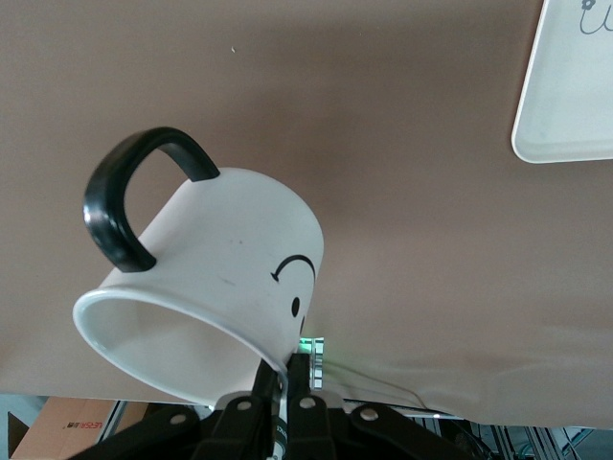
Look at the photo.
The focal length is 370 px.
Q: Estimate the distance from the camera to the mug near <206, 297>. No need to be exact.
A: About 0.13 m
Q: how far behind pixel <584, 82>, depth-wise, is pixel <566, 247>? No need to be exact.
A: About 0.12 m
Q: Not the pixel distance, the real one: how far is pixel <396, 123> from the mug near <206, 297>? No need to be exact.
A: About 0.32 m
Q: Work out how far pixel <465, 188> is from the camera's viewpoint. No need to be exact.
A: About 0.43 m
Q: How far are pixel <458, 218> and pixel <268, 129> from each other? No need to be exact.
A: About 0.25 m
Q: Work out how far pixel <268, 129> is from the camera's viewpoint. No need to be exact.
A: About 0.40 m
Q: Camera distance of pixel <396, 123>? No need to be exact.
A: About 0.38 m
